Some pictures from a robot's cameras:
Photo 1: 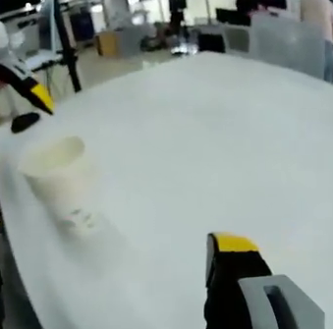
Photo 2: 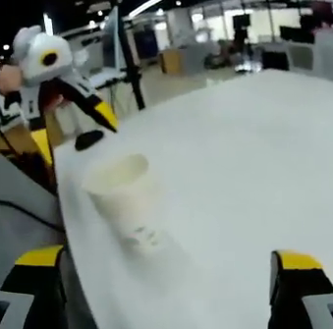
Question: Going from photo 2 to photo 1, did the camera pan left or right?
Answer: right

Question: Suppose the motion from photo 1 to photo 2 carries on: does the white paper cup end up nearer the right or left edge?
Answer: right

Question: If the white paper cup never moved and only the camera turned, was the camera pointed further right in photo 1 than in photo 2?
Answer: yes

